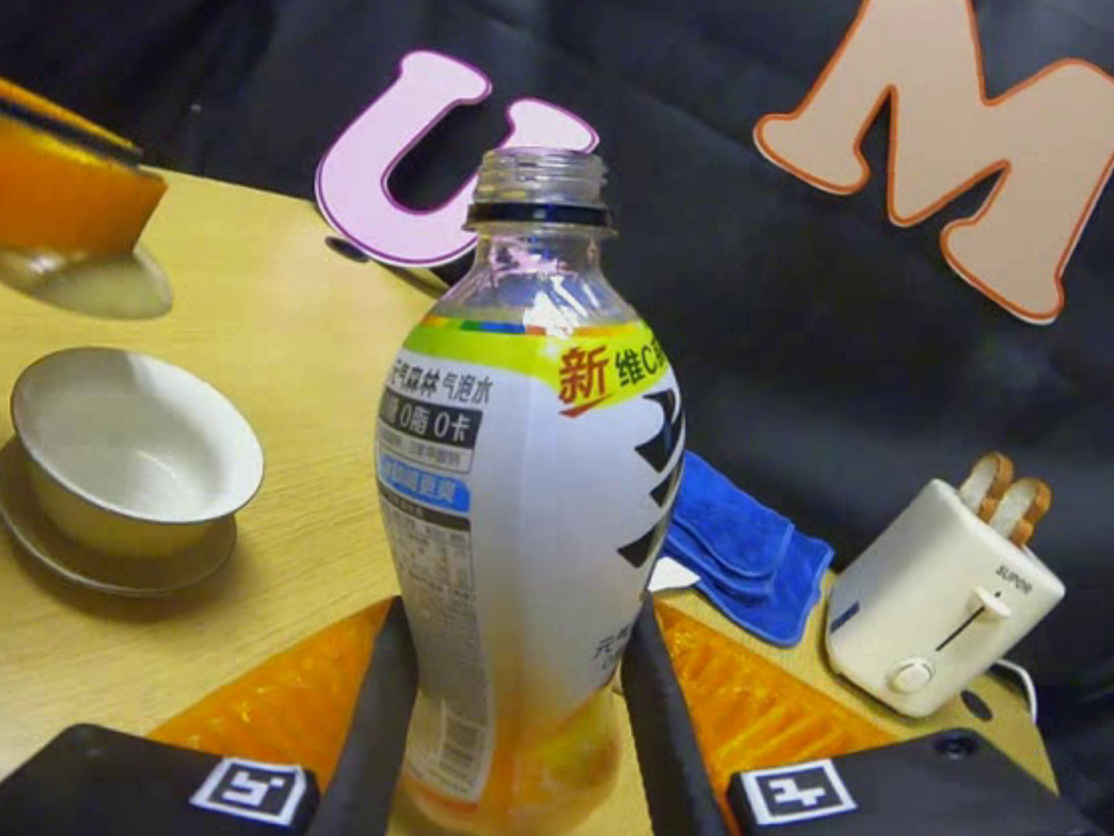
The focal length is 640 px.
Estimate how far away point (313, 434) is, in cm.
35.8
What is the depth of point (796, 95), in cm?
59.5
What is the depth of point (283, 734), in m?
0.078
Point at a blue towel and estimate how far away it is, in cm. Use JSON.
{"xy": [752, 554], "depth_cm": 45.7}
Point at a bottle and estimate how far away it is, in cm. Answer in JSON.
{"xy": [529, 434], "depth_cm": 9.4}
